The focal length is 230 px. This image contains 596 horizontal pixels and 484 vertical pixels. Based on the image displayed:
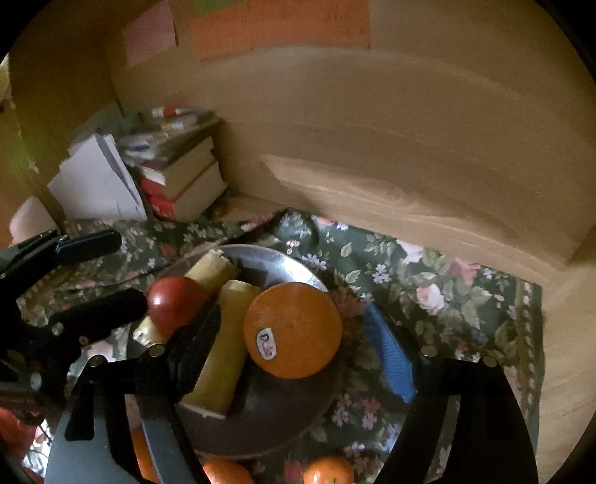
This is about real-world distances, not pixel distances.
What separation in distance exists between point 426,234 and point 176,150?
0.30 metres

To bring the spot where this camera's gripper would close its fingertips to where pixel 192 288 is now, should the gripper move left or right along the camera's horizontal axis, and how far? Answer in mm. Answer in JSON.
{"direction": "left", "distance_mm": 68}

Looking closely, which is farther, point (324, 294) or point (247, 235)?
point (247, 235)

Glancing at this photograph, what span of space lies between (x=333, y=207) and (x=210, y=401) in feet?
0.80

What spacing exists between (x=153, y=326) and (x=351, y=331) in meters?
0.17

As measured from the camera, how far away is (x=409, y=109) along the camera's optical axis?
157mm

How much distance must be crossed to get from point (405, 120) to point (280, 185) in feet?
0.58

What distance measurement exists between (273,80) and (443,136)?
17.6 cm

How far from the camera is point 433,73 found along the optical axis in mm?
121

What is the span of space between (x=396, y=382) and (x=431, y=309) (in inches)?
6.44

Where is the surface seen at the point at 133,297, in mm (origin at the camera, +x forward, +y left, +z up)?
(84, 72, -23)

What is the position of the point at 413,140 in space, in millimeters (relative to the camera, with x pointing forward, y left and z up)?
(176, -113, 99)

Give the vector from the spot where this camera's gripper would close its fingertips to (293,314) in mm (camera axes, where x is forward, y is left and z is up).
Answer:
(5, 0, -4)

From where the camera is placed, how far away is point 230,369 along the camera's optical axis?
0.14 metres

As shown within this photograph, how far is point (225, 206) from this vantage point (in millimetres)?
324

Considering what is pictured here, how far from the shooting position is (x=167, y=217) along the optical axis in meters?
0.28

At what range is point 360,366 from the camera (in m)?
0.16

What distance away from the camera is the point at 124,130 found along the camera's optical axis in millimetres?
292

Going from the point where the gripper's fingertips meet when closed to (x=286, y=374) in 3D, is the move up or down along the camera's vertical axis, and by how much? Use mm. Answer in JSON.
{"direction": "down", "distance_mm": 43}

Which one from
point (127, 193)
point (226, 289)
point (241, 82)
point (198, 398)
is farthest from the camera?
point (127, 193)

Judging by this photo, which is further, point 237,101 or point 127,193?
point 127,193

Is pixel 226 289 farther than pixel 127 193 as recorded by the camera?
No

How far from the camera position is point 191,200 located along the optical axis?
11.15 inches

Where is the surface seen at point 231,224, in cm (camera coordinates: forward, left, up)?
(28.6, 7.7, 2.8)

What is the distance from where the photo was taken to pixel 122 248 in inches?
9.85

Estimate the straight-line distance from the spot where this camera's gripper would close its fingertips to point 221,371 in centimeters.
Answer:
7.1

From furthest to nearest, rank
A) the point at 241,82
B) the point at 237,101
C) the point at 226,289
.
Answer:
the point at 237,101
the point at 241,82
the point at 226,289
